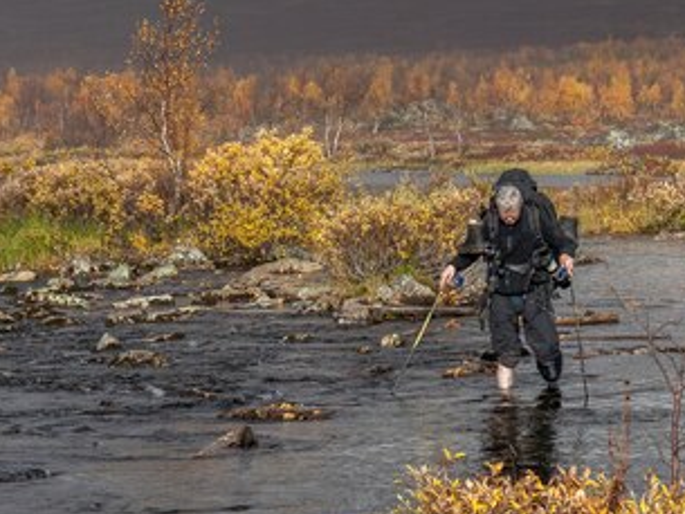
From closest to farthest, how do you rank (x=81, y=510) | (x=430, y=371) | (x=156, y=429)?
(x=81, y=510), (x=156, y=429), (x=430, y=371)

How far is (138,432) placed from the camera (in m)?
16.6

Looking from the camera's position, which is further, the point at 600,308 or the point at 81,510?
the point at 600,308

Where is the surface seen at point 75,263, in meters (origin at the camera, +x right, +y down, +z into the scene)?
(-5.19, 0.14, 35.19)

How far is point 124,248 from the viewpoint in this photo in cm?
3828

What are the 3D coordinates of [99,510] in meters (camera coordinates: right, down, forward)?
(-1.74, 1.82, 12.93)

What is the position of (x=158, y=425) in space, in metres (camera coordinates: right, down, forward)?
(-1.73, 1.58, 16.89)

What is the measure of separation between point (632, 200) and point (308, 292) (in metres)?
19.5

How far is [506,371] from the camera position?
17319 mm

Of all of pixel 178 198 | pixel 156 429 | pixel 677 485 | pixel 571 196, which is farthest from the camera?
pixel 571 196

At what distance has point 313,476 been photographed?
1387 cm

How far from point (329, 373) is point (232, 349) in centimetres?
277

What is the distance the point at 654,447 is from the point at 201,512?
426cm

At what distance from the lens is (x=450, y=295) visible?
26.8 metres

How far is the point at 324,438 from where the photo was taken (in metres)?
15.8

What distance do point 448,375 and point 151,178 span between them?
2097 cm

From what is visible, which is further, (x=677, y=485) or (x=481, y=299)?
(x=481, y=299)

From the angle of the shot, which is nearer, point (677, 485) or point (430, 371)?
point (677, 485)

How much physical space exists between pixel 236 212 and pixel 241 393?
1762cm

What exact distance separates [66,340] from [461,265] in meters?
8.93

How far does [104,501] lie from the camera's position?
13266 mm

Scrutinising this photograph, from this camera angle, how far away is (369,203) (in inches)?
1142

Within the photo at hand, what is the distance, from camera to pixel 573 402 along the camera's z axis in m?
17.3
